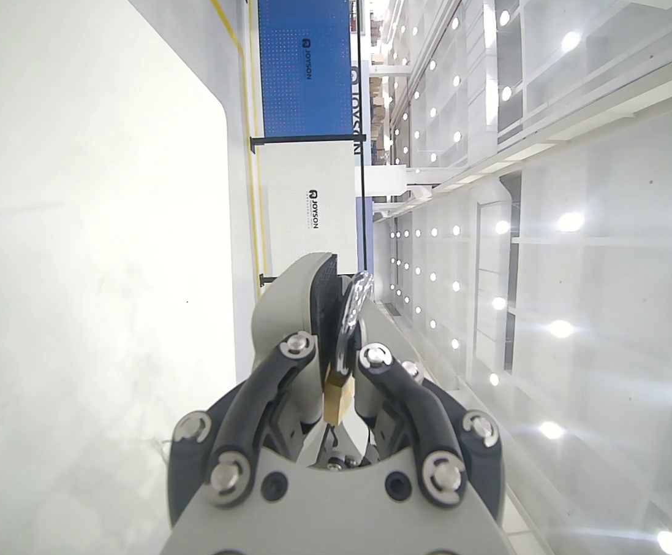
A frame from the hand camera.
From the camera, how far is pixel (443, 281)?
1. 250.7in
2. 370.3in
2
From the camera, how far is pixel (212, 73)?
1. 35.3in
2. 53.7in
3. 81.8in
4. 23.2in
3
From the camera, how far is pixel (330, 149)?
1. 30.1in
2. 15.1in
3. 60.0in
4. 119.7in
4
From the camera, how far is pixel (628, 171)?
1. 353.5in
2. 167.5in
2
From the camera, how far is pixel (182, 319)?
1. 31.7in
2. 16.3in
2
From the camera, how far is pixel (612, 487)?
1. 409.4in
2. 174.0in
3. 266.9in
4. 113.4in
2
